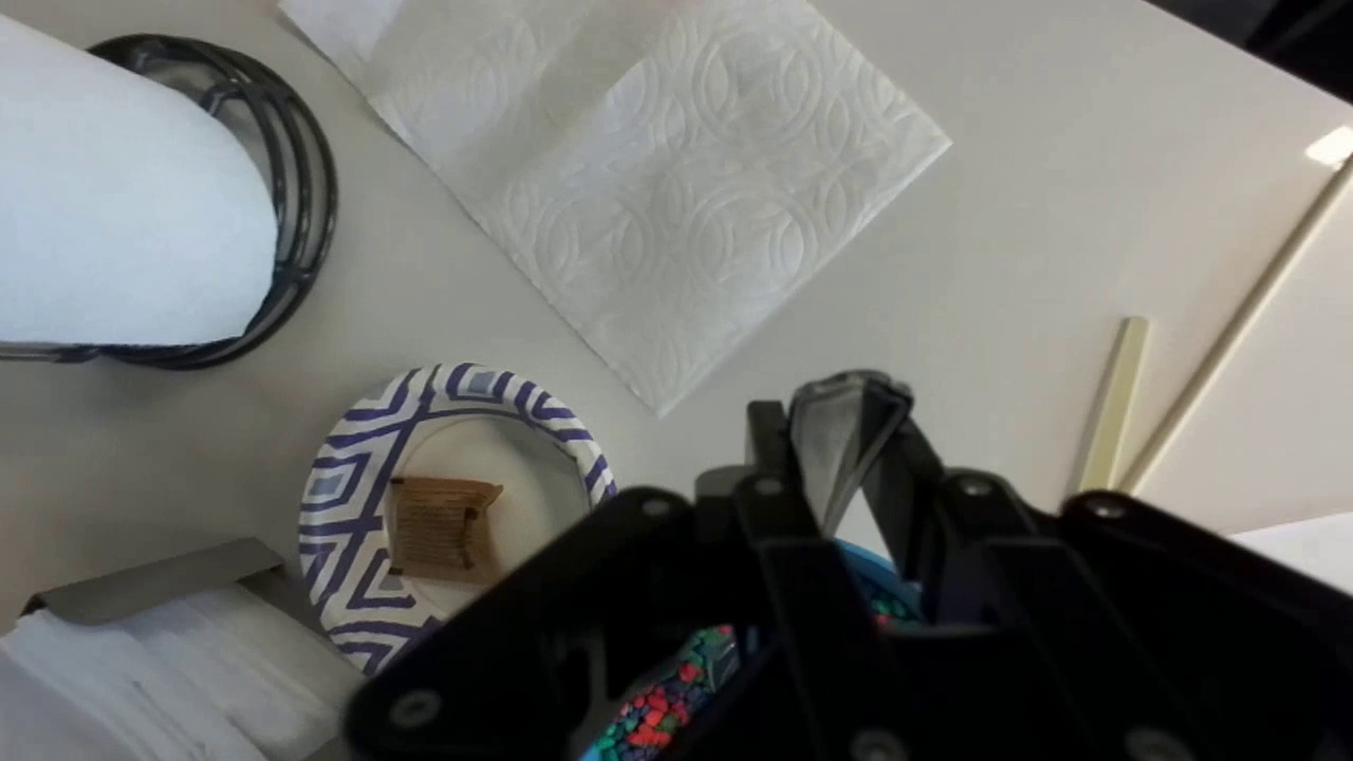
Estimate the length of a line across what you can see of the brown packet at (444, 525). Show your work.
Actual size ≈ 4.8 cm
Edge pixels: (442, 580), (447, 479)
Size in the image = √((447 - 442)² + (580 - 479)²) = 101 px
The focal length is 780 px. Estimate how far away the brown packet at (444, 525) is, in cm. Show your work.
Depth = focal length × actual size / size in the image = 780 × 4.8 / 101 = 37.1 cm
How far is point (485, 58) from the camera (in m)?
0.38
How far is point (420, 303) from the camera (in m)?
0.38
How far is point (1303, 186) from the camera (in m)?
0.31
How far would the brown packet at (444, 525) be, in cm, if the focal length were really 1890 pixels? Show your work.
Depth = focal length × actual size / size in the image = 1890 × 4.8 / 101 = 89.8 cm
